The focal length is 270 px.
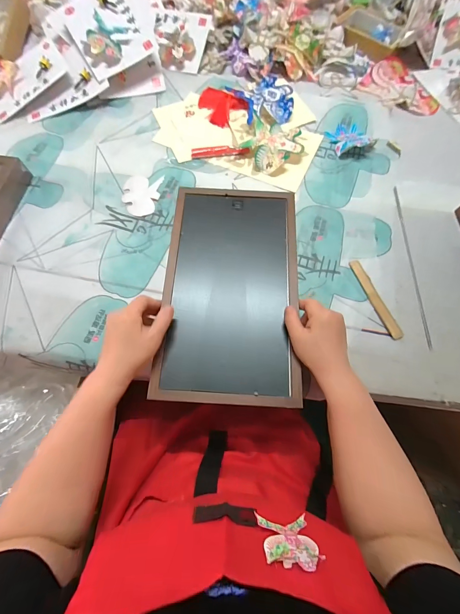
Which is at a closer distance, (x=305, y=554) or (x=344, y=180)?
(x=305, y=554)

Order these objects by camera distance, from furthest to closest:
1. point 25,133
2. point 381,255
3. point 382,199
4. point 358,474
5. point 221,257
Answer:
point 25,133, point 382,199, point 381,255, point 221,257, point 358,474

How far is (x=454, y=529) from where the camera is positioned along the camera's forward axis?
2.862ft

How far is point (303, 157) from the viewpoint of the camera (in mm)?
566

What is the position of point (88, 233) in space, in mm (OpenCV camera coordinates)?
(-256, -133, 490)

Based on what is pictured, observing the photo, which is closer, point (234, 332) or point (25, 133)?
point (234, 332)

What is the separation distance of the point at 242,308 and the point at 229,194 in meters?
0.21

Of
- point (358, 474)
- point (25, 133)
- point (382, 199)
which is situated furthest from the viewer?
point (25, 133)

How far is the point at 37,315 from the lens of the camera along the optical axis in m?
0.44

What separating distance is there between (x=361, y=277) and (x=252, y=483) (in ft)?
1.22

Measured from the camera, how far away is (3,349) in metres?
0.42

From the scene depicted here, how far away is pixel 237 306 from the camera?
402 mm

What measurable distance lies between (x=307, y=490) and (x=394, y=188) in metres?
0.57

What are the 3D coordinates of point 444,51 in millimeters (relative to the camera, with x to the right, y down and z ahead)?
(551, -657, 701)

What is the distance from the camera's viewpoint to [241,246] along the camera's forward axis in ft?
1.44

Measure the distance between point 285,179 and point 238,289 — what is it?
27.9cm

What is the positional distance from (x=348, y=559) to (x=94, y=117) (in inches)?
32.97

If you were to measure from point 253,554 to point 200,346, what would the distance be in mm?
220

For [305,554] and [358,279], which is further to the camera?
[358,279]

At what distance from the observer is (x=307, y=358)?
35.2 cm

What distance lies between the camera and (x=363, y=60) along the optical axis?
0.68 meters

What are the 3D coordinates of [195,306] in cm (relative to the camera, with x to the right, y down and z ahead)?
(-5.1, -0.1, 39.9)

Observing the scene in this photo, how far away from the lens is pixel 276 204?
465mm
